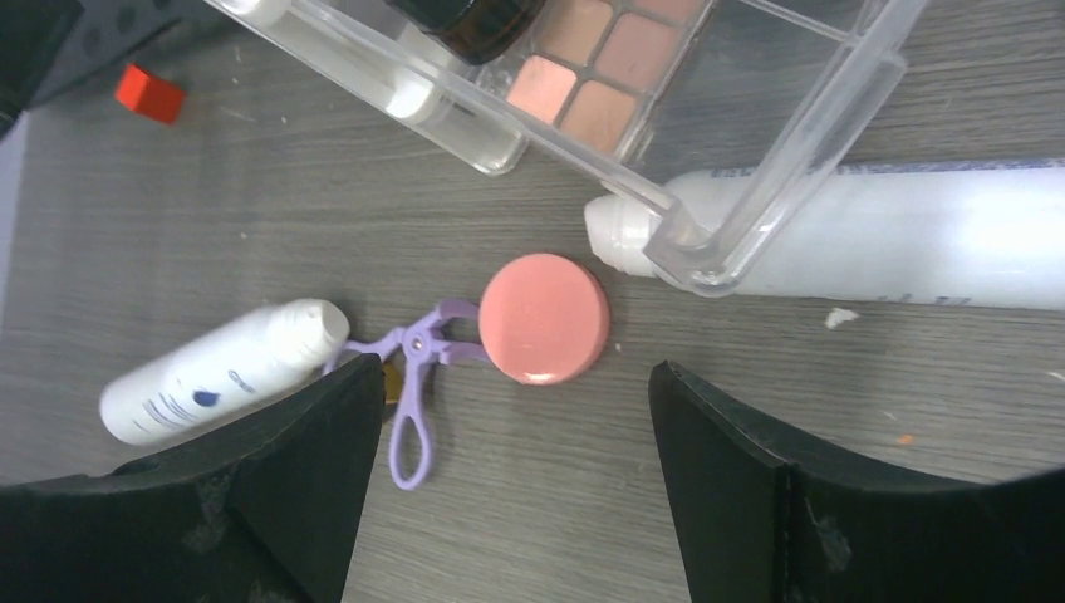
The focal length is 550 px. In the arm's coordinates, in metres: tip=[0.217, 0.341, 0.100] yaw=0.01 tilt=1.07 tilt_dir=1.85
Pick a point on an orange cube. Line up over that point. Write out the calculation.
Orange cube: at (146, 93)
Where the gripper would land: (610, 375)
Error right in the picture ≈ -0.285 m
Error up in the picture ≈ 0.177 m
Picture right, in the arm's axes = (cos(yaw), sin(yaw)) = (cos(0.01), sin(0.01)) = (1.000, 0.010)
Picture up, in the arm's axes = (-sin(yaw), cos(yaw)) = (-0.010, 1.000)
Move = error right × picture right + error up × picture up = -0.285 × (1.000, 0.010) + 0.177 × (-0.010, 1.000) = (-0.287, 0.174) m
Target = tip + move = (0.217, 0.341) + (-0.287, 0.174) = (-0.070, 0.515) m
Distance to move = √((-0.287)² + 0.174²) = 0.336 m
Lined up already (within 0.02 m)? 0.336 ≥ 0.02, so no
